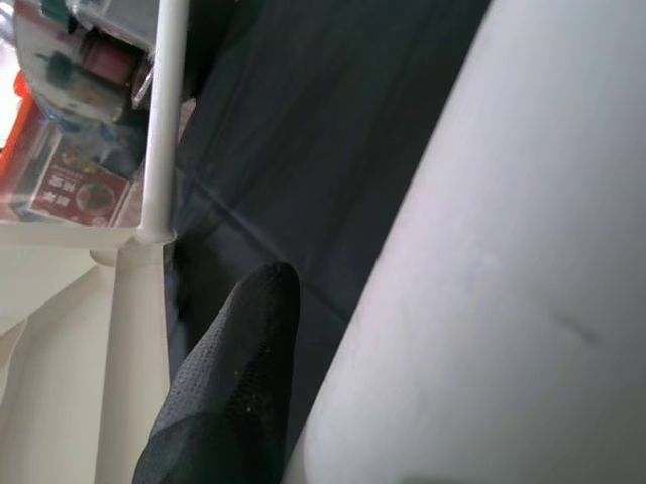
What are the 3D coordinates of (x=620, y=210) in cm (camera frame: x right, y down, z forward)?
(4.8, -0.4, 6.6)

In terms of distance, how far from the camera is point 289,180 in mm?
407

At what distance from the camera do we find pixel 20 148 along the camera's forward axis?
95.6 centimetres

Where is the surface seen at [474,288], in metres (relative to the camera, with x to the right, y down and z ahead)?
(0.027, 0.009, 0.074)

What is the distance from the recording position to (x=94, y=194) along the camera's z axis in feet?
3.442

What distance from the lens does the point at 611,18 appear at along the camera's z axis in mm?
74

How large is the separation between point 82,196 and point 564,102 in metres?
1.173

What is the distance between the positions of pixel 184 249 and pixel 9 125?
71.1 cm

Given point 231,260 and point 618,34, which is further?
point 231,260

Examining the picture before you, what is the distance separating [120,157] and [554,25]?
1103 mm

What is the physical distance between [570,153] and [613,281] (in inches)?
0.92

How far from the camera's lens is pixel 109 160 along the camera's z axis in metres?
1.020

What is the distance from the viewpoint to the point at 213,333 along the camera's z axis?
76mm

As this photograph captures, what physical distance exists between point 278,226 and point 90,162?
841 millimetres

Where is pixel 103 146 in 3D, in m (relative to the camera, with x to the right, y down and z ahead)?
(-0.544, -0.225, 1.002)

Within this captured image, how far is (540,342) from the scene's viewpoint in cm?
6.8

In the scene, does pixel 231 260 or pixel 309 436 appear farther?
pixel 231 260

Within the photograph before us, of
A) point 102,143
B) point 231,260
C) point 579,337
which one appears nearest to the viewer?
point 579,337

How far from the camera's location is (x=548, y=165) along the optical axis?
74mm

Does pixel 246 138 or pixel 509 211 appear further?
pixel 246 138

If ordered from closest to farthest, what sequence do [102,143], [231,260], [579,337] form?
[579,337] → [231,260] → [102,143]

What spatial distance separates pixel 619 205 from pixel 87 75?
1170 mm

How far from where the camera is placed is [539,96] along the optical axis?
0.079 m
